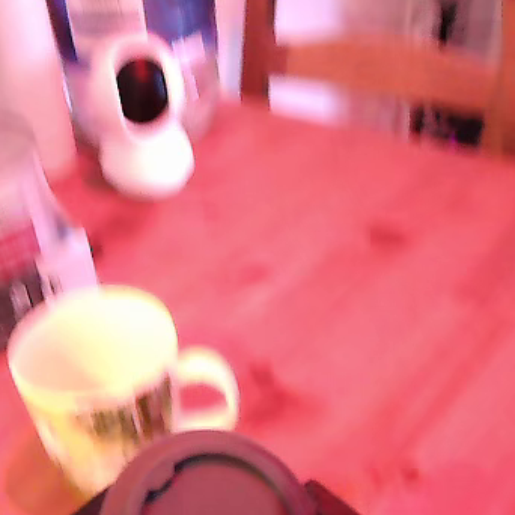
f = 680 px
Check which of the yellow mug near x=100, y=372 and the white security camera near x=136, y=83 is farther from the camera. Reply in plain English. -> The white security camera, it's more distant.
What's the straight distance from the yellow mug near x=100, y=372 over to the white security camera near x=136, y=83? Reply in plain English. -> Somewhere around 297 millimetres.
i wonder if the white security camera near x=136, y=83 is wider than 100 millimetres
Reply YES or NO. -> NO
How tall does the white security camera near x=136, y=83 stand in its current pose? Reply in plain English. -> It's 115 millimetres tall.
